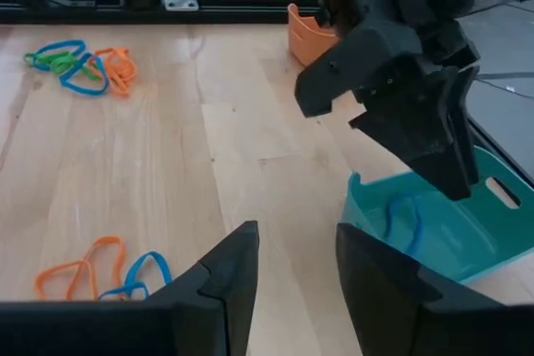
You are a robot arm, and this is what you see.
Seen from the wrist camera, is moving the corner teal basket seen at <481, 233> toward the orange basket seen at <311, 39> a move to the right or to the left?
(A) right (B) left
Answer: B
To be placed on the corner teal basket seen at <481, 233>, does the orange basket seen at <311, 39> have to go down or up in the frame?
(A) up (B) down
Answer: B
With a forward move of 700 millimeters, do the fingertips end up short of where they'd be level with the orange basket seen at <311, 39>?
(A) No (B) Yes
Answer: A
